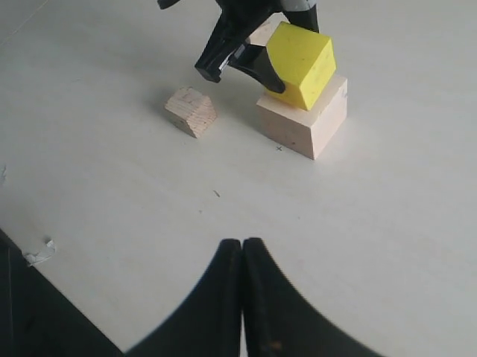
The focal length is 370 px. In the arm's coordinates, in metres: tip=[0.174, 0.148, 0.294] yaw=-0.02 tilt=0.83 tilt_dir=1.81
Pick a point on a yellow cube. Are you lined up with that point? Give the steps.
Yellow cube: at (300, 52)
Going straight down, the gripper lands at: (310, 315)
Error right in the picture: about 0.017 m (measured parallel to the ground, though from here the point appears left of the landing spot)
Error up in the picture: about 0.247 m
Picture right, in the arm's axes = (cos(yaw), sin(yaw)) = (cos(-0.02), sin(-0.02)) = (1.000, -0.020)
Picture up, in the arm's axes = (-sin(yaw), cos(yaw)) = (0.020, 1.000)
Move = error right * picture right + error up * picture up = 0.017 * (1.000, -0.020) + 0.247 * (0.020, 1.000) = (0.022, 0.247) m
Target = tip + move = (0.174, 0.148) + (0.022, 0.247) = (0.196, 0.395) m
Length of the move = sqrt(0.022^2 + 0.247^2) = 0.248 m
Lined up (within 0.02 m)? 0.248 >= 0.02, so no
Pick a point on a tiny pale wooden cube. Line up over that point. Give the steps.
Tiny pale wooden cube: at (302, 130)
Going straight down, the gripper lands at: (310, 315)
Error right in the picture: about 0.009 m (measured parallel to the ground, though from here the point appears left of the landing spot)
Error up in the picture: about 0.200 m
Picture right, in the arm's axes = (cos(yaw), sin(yaw)) = (cos(-0.02), sin(-0.02)) = (1.000, -0.020)
Picture up, in the arm's axes = (-sin(yaw), cos(yaw)) = (0.020, 1.000)
Move = error right * picture right + error up * picture up = 0.009 * (1.000, -0.020) + 0.200 * (0.020, 1.000) = (0.013, 0.200) m
Target = tip + move = (0.174, 0.148) + (0.013, 0.200) = (0.187, 0.348) m
Length of the move = sqrt(0.013^2 + 0.200^2) = 0.200 m
Already lined up (within 0.02 m)? 0.200 >= 0.02, so no
